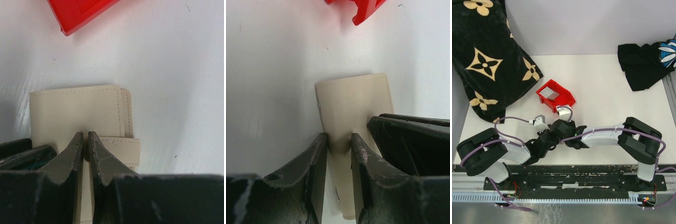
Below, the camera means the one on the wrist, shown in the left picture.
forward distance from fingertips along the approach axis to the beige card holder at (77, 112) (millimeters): 15
